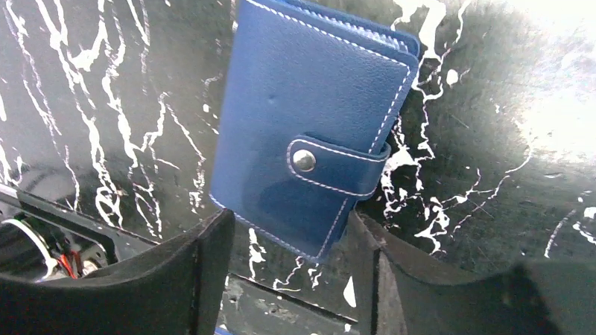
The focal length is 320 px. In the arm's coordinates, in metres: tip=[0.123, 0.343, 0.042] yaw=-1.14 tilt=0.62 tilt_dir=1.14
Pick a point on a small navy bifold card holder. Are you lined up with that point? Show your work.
Small navy bifold card holder: pixel (323, 68)
Spot straight below the gripper: (288, 216)
Offset right in the image ≈ 0.018 m
Offset up in the image ≈ 0.065 m
Image right, in the arm's axes = (cos(yaw), sin(yaw)) = (cos(-1.14), sin(-1.14)) = (0.418, -0.909)
Image up, in the arm's axes = (-sin(yaw), cos(yaw)) = (0.909, 0.418)
Move = offset right × image right + offset up × image up = 0.018 × (0.418, -0.909) + 0.065 × (0.909, 0.418) = (0.067, 0.011) m
Target = tip + move = (0.123, 0.343) + (0.067, 0.011) = (0.190, 0.354) m
Distance to move = √(0.067² + 0.011²) = 0.068 m
Lined up (within 0.02 m)? 0.068 ≥ 0.02, so no
